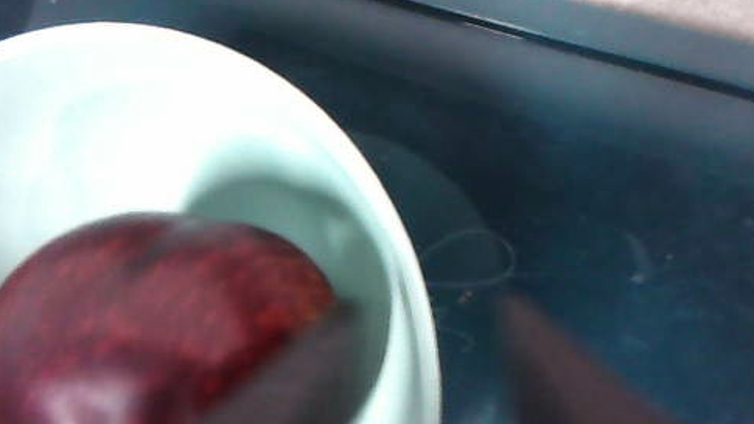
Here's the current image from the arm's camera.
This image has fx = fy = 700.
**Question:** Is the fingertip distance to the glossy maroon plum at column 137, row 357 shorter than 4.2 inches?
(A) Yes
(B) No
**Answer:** (A)

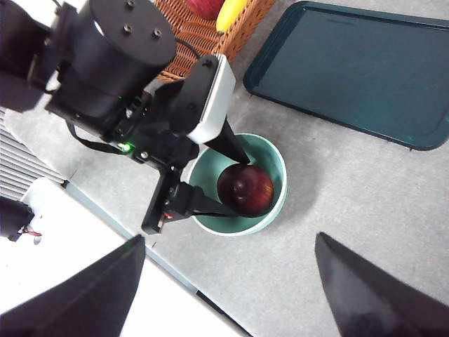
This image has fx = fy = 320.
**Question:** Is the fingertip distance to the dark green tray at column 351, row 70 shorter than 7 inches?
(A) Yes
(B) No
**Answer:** (B)

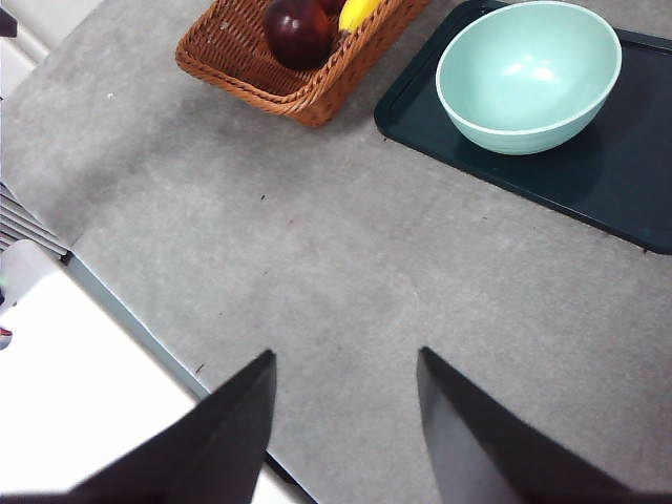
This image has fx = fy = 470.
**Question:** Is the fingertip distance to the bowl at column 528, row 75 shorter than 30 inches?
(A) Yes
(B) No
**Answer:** (A)

